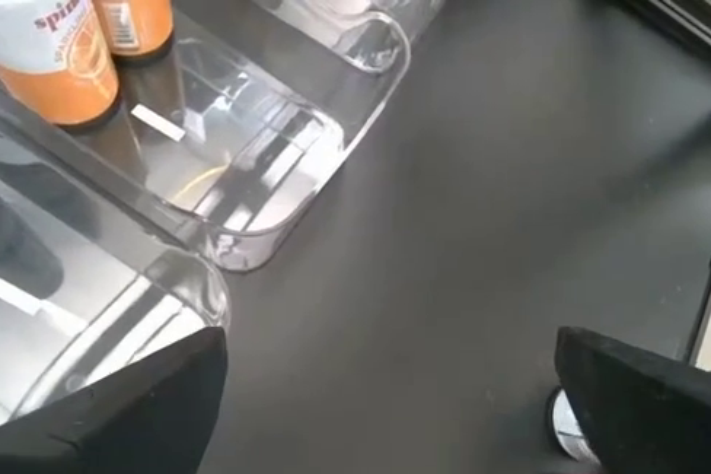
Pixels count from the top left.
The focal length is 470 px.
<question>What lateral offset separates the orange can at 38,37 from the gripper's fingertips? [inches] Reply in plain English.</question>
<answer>Something like 6.8 inches to the left.</answer>
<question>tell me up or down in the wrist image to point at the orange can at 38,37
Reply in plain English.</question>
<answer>Head up to aim at the orange can at 38,37.</answer>
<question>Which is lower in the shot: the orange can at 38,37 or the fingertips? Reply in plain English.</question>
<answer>The fingertips are lower in the shot.</answer>
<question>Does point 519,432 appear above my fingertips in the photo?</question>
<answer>No.</answer>
